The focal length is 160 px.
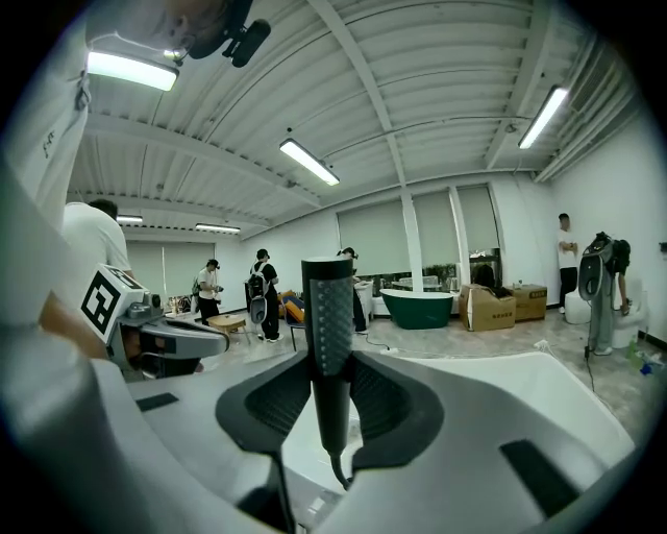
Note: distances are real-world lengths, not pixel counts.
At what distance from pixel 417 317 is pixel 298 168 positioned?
118.70 inches

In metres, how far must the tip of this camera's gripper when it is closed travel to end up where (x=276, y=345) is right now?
2.586

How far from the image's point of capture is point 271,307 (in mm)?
2373

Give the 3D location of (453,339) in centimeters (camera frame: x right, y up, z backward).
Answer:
(163.9, -93.1, -174.1)

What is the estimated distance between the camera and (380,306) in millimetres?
3114

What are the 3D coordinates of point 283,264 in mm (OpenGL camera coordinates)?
(-1374, 189, -4225)

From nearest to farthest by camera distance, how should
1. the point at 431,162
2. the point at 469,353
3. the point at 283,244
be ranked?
1. the point at 469,353
2. the point at 431,162
3. the point at 283,244

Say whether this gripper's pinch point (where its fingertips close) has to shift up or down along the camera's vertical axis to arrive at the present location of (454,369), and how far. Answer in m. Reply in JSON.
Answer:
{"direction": "down", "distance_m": 0.431}

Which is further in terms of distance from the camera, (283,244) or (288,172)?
(283,244)

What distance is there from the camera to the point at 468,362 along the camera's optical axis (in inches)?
22.69

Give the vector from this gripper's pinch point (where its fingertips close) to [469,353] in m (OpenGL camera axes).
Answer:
(1.575, -0.892, -1.250)

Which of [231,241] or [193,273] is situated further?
[231,241]

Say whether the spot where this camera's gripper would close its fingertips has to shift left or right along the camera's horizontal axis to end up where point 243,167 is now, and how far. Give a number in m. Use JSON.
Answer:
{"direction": "left", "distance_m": 1.207}

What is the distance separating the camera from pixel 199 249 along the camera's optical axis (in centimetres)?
384.5

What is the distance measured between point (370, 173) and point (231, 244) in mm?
4923

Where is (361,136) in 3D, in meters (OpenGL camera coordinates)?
(0.354, 1.748, -1.650)

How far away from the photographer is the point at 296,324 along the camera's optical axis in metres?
2.018

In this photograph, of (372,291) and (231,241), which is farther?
(231,241)

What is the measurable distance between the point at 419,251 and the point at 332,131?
97.63 inches

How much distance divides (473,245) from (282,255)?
442.2cm

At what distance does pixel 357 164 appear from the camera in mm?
2259

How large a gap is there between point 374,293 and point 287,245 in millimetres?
2588

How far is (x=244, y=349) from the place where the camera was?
209.0 centimetres

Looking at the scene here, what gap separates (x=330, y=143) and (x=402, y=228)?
2078mm

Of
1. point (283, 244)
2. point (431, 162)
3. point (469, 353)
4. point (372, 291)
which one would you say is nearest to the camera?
point (469, 353)

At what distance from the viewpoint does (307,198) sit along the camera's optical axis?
2969 mm

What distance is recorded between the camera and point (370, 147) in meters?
1.869
